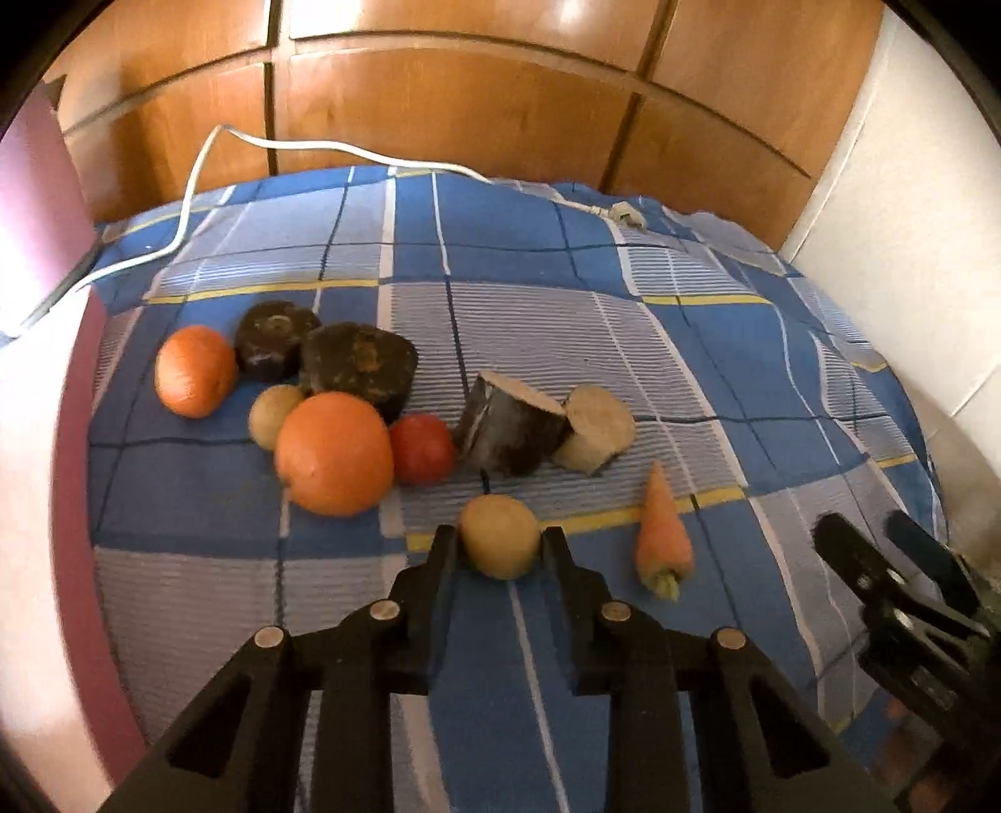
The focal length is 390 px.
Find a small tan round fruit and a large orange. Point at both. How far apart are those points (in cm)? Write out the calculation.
Small tan round fruit: at (498, 529), depth ~ 11.0 cm
Large orange: at (331, 449), depth ~ 10.4 cm
Gap in the image plane ~ 5.4 cm
Depth gap = 11.0 - 10.4 = 0.6 cm
Straight-line distance = sqrt(gap in the image plane**2 + depth gap**2) = sqrt(5.4**2 + 0.6**2) = 5.4 cm
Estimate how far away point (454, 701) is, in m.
0.10
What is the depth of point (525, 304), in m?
0.21
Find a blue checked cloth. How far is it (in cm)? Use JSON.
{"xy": [773, 416], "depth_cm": 20.8}
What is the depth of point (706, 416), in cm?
19.2
